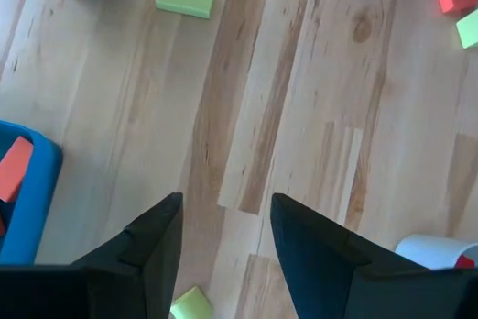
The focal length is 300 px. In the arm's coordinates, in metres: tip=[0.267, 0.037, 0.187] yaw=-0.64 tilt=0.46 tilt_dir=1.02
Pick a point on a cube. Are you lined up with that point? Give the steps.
Cube: pixel (476, 26)
Spot straight below the gripper: (224, 197)
Offset right in the picture ≈ 0.256 m
Offset up in the picture ≈ 0.171 m
Picture right, in the arm's axes = (cos(yaw), sin(yaw)) = (cos(-0.64), sin(-0.64)) = (0.802, -0.597)
Picture up, in the arm's axes = (-sin(yaw), cos(yaw)) = (0.597, 0.802)
Move = offset right × picture right + offset up × picture up = 0.256 × (0.802, -0.597) + 0.171 × (0.597, 0.802) = (0.307, -0.016) m
Target = tip + move = (0.267, 0.037) + (0.307, -0.016) = (0.574, 0.021) m
Length of the move = √(0.307² + (-0.016)²) = 0.307 m
Lined up (within 0.02 m)? 0.307 ≥ 0.02, so no
